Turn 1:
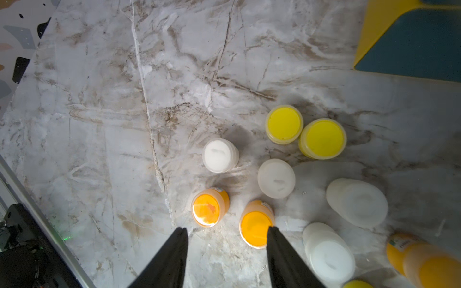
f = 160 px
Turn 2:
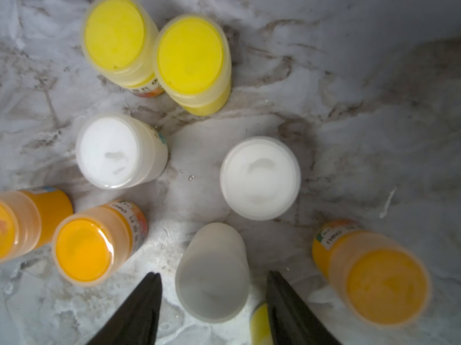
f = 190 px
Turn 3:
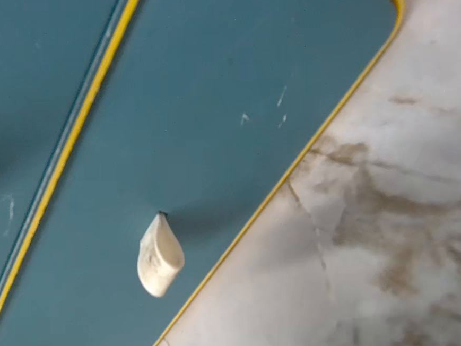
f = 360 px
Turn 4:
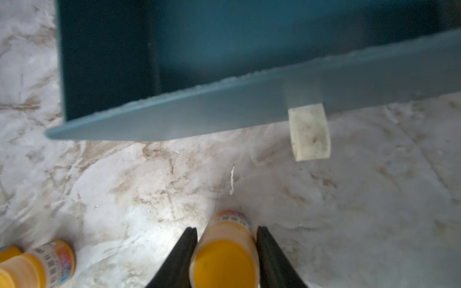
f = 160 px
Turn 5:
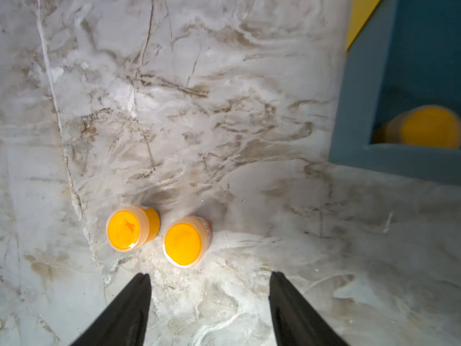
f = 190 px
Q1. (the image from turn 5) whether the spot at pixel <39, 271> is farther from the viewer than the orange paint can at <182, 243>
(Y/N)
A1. Y

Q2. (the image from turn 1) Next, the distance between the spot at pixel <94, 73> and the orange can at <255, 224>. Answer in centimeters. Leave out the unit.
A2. 32.2

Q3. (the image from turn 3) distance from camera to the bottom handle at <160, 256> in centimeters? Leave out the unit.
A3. 10.5

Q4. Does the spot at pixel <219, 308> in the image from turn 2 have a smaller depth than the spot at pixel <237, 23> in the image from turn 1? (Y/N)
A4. Y

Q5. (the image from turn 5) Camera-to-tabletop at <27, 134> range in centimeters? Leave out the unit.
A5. 20.4

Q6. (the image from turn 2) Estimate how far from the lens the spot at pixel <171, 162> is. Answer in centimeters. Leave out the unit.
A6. 11.7

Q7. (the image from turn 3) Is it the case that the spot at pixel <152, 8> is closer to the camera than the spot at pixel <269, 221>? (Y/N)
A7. Y

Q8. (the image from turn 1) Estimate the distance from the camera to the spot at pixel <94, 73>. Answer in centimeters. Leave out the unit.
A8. 26.4

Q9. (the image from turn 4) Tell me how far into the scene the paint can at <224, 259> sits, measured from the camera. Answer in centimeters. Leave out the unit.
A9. 6.8

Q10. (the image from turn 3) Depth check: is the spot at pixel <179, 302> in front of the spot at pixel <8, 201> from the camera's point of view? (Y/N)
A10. N

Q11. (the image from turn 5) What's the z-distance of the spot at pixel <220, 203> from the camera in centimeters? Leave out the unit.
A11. 17.7

